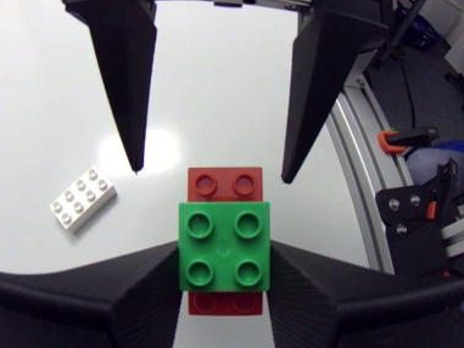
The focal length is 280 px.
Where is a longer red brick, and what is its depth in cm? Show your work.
Position in the image: (224, 184)
Endpoints: (186, 184), (262, 184)
Apparent size = 262 - 186 = 76 px
Actual size ≈ 3.3 cm
Depth = focal length × actual size / apparent size = 280 × 3.3 / 76 = 12.2 cm
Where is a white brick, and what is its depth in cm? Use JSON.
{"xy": [83, 198], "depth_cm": 23.8}
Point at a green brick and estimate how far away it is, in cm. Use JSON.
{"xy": [224, 245], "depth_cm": 9.6}
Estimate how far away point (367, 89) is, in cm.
34.3
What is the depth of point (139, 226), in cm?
25.4
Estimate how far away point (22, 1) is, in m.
0.411
